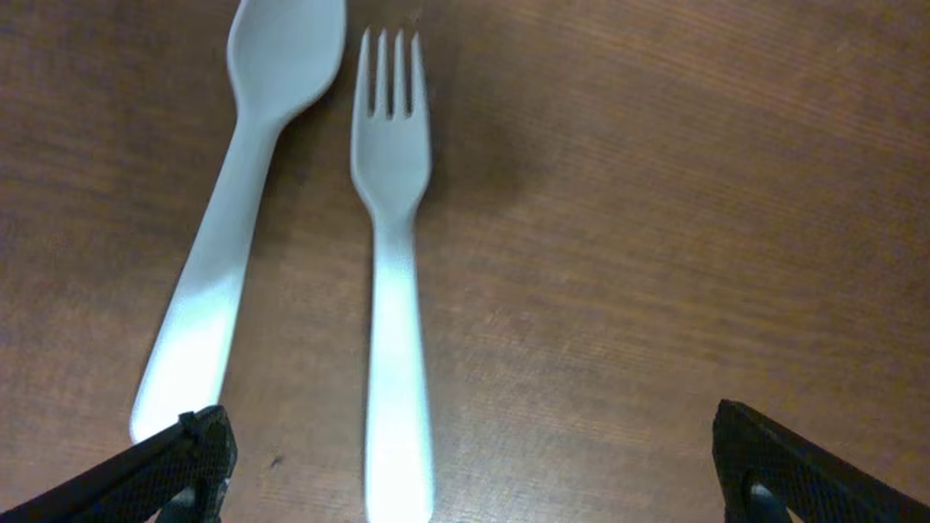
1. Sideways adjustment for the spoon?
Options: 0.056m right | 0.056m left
0.056m left
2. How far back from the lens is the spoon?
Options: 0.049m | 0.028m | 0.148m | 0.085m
0.148m
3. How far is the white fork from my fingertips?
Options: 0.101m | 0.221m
0.101m
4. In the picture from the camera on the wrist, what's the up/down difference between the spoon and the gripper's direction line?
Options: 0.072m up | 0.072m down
0.072m up
